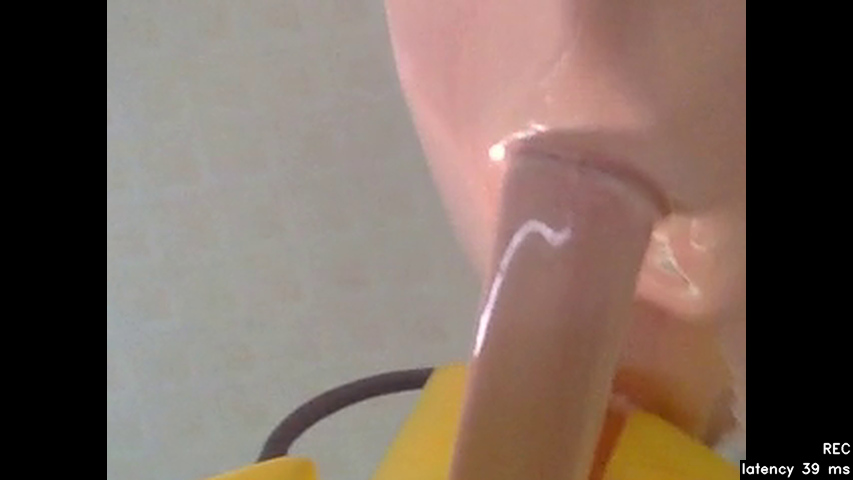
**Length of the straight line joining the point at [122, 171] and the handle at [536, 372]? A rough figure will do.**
56 cm

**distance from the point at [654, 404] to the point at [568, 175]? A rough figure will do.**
5 cm

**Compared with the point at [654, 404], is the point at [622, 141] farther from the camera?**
no

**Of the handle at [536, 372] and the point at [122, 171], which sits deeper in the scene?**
the point at [122, 171]

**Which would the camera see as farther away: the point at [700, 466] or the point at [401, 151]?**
the point at [401, 151]

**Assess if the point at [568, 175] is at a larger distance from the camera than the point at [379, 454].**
no

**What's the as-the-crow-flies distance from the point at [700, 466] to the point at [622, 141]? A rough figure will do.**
4 cm

